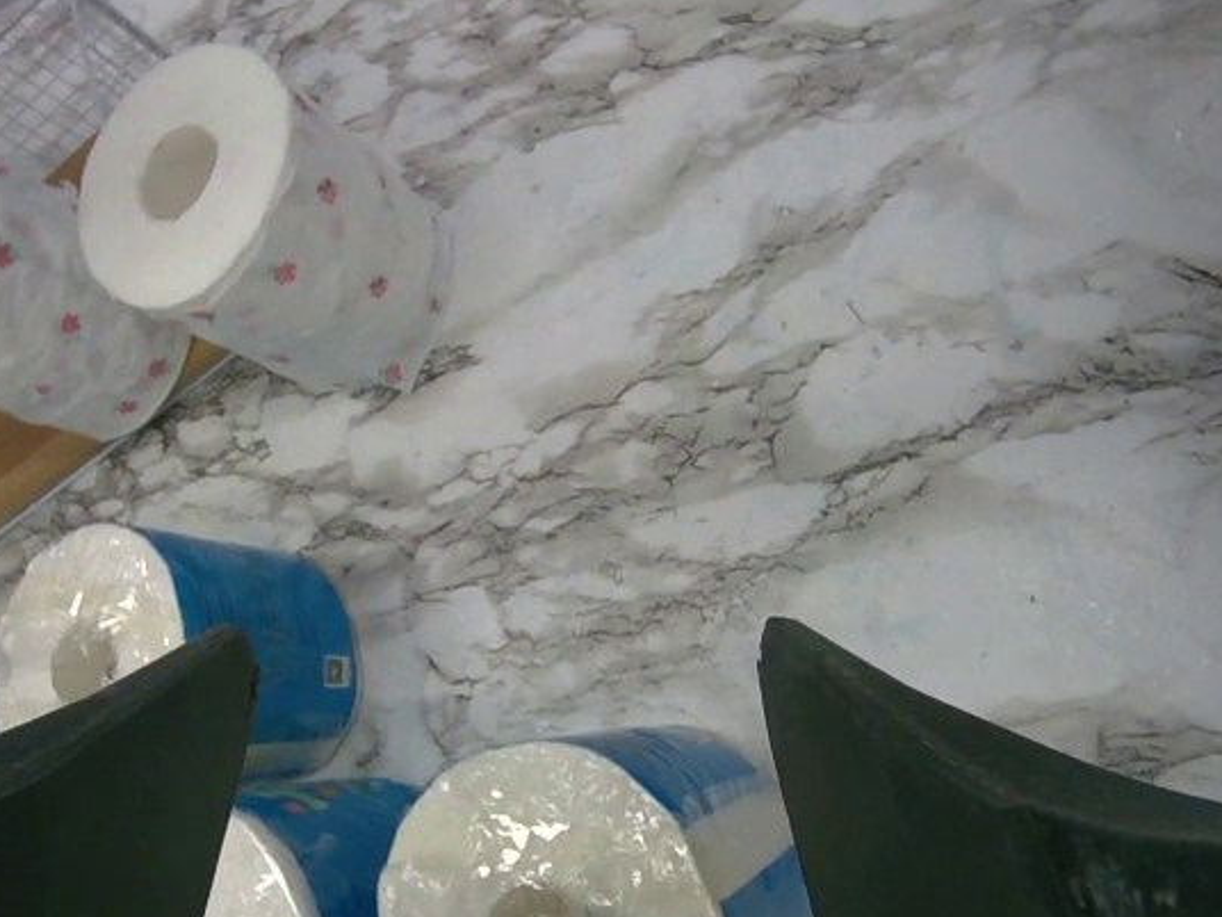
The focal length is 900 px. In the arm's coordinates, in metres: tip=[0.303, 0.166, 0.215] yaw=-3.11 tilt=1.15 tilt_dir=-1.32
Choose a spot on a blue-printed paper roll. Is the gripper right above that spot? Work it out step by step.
Blue-printed paper roll: pixel (596, 897)
Going straight down, the gripper lands at: (768, 692)
Error right in the picture: about -0.025 m
Error up in the picture: about -0.055 m
Picture right, in the arm's axes = (cos(yaw), sin(yaw)) = (cos(-3.11), sin(-3.11)) = (-1.000, -0.032)
Picture up, in the arm's axes = (-sin(yaw), cos(yaw)) = (0.032, -1.000)
Move = error right * picture right + error up * picture up = -0.025 * (-1.000, -0.032) + (-0.055) * (0.032, -1.000) = (0.023, 0.056) m
Goal = tip + move = (0.303, 0.166) + (0.023, 0.056) = (0.326, 0.222) m
Length of the move = sqrt(0.023^2 + 0.056^2) = 0.061 m
Lined up (within 0.02 m)? 0.061 >= 0.02, so no
